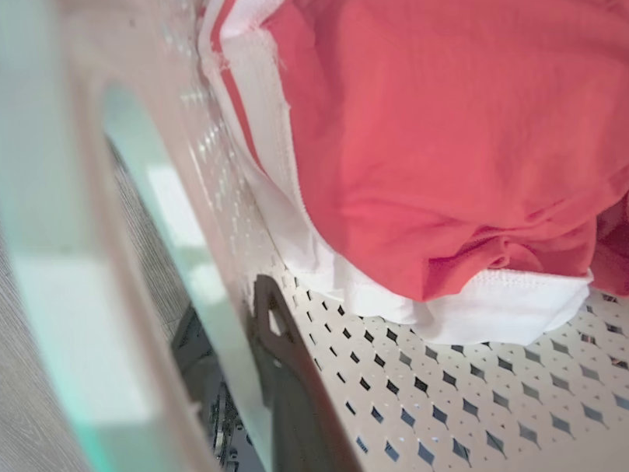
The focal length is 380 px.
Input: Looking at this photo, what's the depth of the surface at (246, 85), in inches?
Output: 4.2 in
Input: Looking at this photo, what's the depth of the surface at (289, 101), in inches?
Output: 4.3 in
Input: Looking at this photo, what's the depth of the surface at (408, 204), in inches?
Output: 5.2 in
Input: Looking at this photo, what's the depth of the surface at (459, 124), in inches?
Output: 4.9 in
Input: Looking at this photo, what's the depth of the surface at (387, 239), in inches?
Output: 5.5 in
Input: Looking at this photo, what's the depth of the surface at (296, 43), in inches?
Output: 4.4 in
